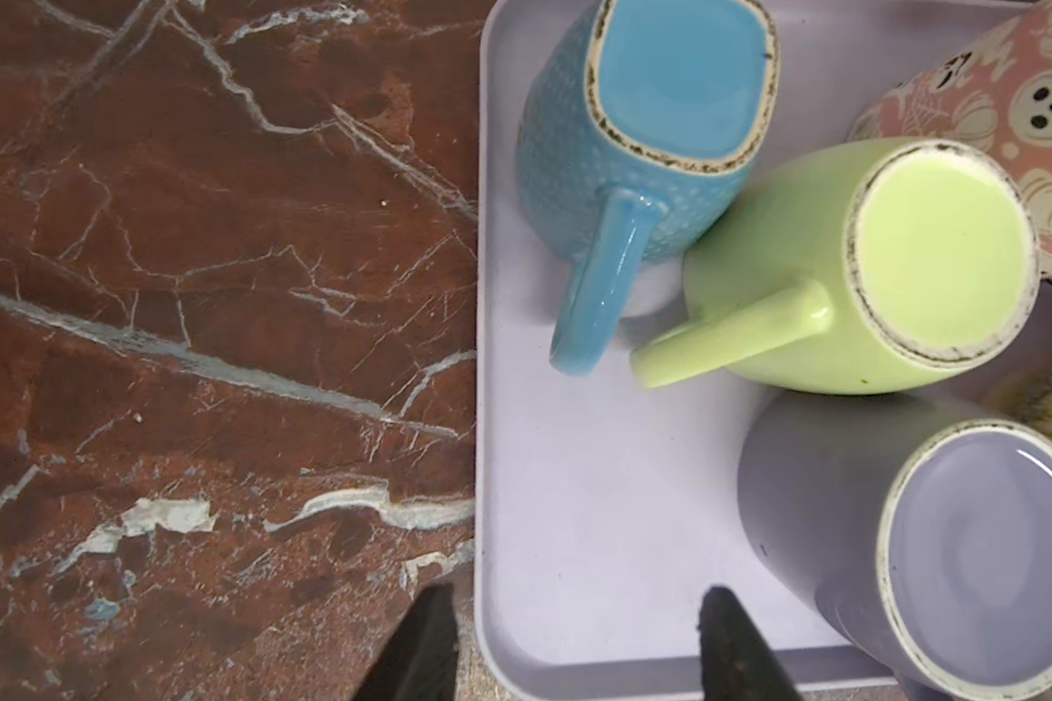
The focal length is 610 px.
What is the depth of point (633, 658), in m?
0.243
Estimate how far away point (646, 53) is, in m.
0.155
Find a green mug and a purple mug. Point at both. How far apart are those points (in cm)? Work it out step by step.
Green mug: at (864, 269), depth: about 15.9 cm
Purple mug: at (919, 515), depth: about 17.4 cm
Gap in the image plane: about 6.9 cm
Depth gap = 17.4 - 15.9 = 1.5 cm
Straight-line distance = sqrt(gap in the image plane^2 + depth gap^2) = sqrt(6.9^2 + 1.5^2) = 7.1 cm
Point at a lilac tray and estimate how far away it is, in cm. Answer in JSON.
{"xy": [610, 538], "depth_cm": 24.6}
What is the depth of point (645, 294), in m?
0.256
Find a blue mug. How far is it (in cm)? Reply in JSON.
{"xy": [653, 95], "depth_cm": 15.4}
